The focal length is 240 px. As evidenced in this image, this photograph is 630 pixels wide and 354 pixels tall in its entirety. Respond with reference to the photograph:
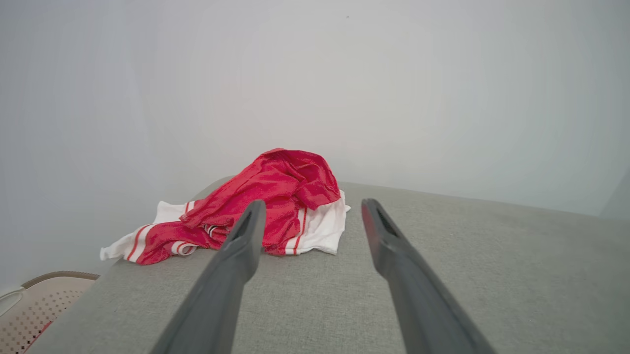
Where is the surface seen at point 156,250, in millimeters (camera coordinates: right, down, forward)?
(-198, 103, 299)

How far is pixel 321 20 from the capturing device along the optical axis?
500 millimetres

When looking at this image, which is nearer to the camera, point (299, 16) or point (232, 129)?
point (299, 16)

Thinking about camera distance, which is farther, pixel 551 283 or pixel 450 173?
pixel 450 173

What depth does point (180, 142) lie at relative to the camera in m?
0.651

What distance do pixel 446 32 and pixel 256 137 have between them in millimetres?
487

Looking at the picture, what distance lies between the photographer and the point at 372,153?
2.012 feet

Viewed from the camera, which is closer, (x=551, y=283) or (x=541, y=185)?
(x=551, y=283)

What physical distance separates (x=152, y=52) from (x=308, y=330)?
2.142 feet

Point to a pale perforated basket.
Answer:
(45, 305)

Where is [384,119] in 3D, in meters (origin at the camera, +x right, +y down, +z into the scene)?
(0.168, -0.120, 0.574)

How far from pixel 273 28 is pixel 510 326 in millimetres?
604

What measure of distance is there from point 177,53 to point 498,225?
2.325 ft

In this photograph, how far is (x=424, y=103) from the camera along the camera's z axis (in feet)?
1.785

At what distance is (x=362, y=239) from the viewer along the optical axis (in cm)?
31.7

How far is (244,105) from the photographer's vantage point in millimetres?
592

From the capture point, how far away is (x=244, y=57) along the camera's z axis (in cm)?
54.2

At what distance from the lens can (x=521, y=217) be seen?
0.351 m
